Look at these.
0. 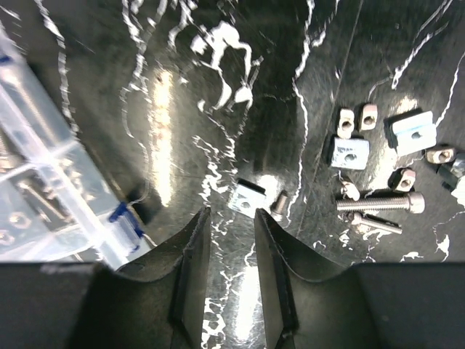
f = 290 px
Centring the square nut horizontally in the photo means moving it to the left.
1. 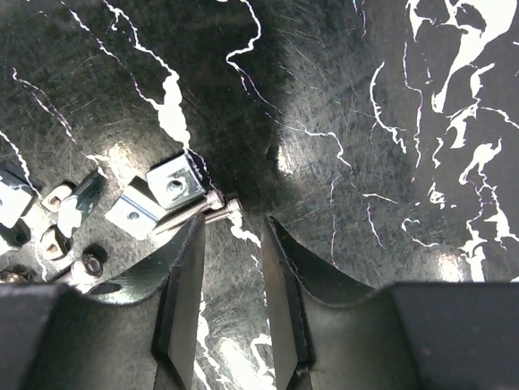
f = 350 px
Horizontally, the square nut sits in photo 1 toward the left.
